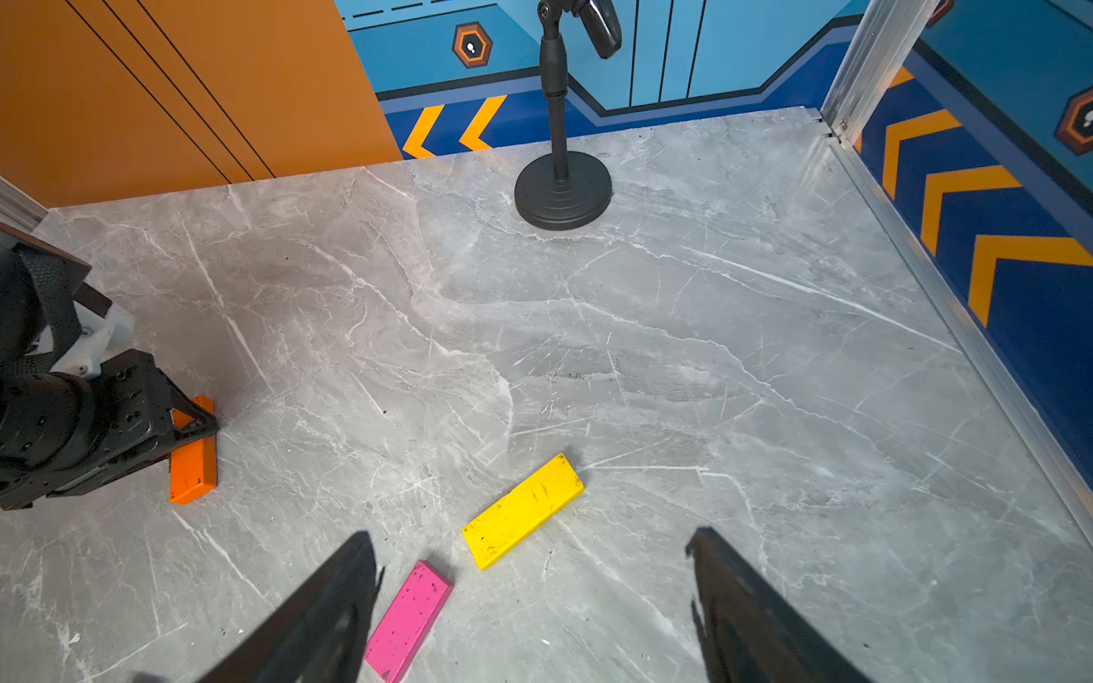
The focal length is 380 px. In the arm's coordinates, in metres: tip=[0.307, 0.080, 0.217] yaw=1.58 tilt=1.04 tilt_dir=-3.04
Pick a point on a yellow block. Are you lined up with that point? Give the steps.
Yellow block: at (552, 487)
Where the gripper would land if lowered straight down: (579, 580)
Gap right in the image ≈ -0.016 m
Gap up in the image ≈ 0.055 m
Image right, in the arm's axes = (cos(yaw), sin(yaw)) = (cos(1.58), sin(1.58)) = (-0.009, 1.000)
Image up, in the arm's axes = (-sin(yaw), cos(yaw)) = (-1.000, -0.009)
Move = gap right · image right + gap up · image up = -0.016 · (-0.009, 1.000) + 0.055 · (-1.000, -0.009) = (-0.055, -0.016) m
Goal = tip + move = (0.307, 0.080) + (-0.055, -0.016) = (0.252, 0.064) m
Length of the move = √((-0.055)² + (-0.016)²) = 0.057 m
Lined up (within 0.02 m)? 0.057 ≥ 0.02, so no
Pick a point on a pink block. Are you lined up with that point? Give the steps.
Pink block: at (404, 627)
Where the gripper would land if lowered straight down: (579, 580)
Gap right in the image ≈ -0.116 m
Gap up in the image ≈ -0.026 m
Image right, in the arm's axes = (cos(yaw), sin(yaw)) = (cos(1.58), sin(1.58)) = (-0.009, 1.000)
Image up, in the arm's axes = (-sin(yaw), cos(yaw)) = (-1.000, -0.009)
Move = gap right · image right + gap up · image up = -0.116 · (-0.009, 1.000) + (-0.026) · (-1.000, -0.009) = (0.027, -0.116) m
Goal = tip + move = (0.307, 0.080) + (0.027, -0.116) = (0.334, -0.036) m
Length of the move = √(0.027² + (-0.116)²) = 0.119 m
Lined up (within 0.02 m)? 0.119 ≥ 0.02, so no
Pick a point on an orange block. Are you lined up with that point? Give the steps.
Orange block: at (191, 459)
Where the gripper would land if lowered straight down: (579, 580)
Gap right in the image ≈ -0.332 m
Gap up in the image ≈ 0.081 m
Image right, in the arm's axes = (cos(yaw), sin(yaw)) = (cos(1.58), sin(1.58)) = (-0.009, 1.000)
Image up, in the arm's axes = (-sin(yaw), cos(yaw)) = (-1.000, -0.009)
Move = gap right · image right + gap up · image up = -0.332 · (-0.009, 1.000) + 0.081 · (-1.000, -0.009) = (-0.078, -0.333) m
Goal = tip + move = (0.307, 0.080) + (-0.078, -0.333) = (0.229, -0.253) m
Length of the move = √((-0.078)² + (-0.333)²) = 0.342 m
Lined up (within 0.02 m)? 0.342 ≥ 0.02, so no
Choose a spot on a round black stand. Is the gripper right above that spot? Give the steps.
Round black stand: at (555, 205)
Where the gripper would land if lowered straight down: (579, 580)
Gap right in the image ≈ -0.008 m
Gap up in the image ≈ 0.337 m
Image right, in the arm's axes = (cos(yaw), sin(yaw)) = (cos(1.58), sin(1.58)) = (-0.009, 1.000)
Image up, in the arm's axes = (-sin(yaw), cos(yaw)) = (-1.000, -0.009)
Move = gap right · image right + gap up · image up = -0.008 · (-0.009, 1.000) + 0.337 · (-1.000, -0.009) = (-0.337, -0.011) m
Goal = tip + move = (0.307, 0.080) + (-0.337, -0.011) = (-0.030, 0.069) m
Length of the move = √((-0.337)² + (-0.011)²) = 0.337 m
Lined up (within 0.02 m)? 0.337 ≥ 0.02, so no
